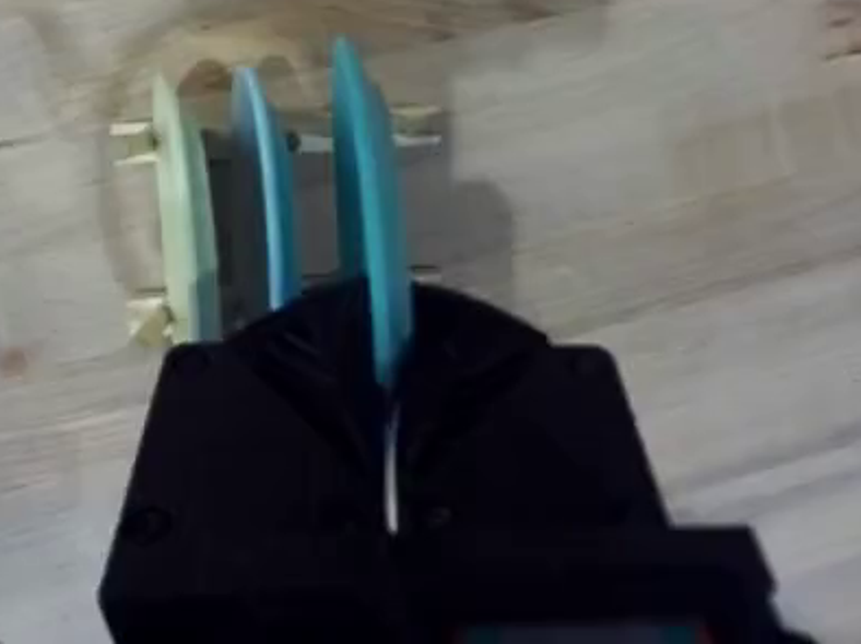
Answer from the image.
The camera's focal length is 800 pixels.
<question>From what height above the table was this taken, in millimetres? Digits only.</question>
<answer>328</answer>
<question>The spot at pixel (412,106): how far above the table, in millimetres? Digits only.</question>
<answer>0</answer>
